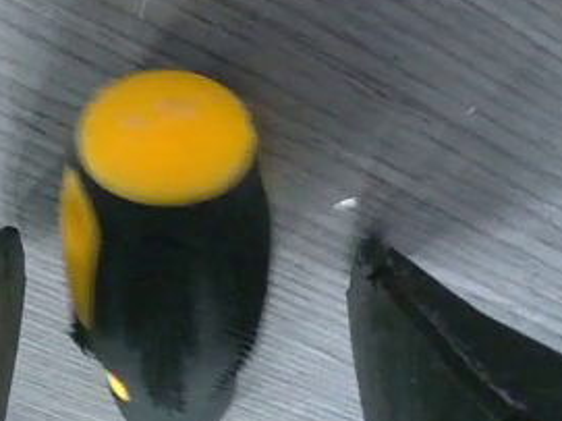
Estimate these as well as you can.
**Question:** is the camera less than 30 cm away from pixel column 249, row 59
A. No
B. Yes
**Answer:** B

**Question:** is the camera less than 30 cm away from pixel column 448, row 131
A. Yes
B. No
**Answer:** A

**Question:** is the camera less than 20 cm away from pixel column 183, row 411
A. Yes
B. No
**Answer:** A

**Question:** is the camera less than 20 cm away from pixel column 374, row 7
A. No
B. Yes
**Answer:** B

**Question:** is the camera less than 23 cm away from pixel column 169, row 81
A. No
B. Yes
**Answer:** B

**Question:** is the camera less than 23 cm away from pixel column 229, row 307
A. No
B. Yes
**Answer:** B

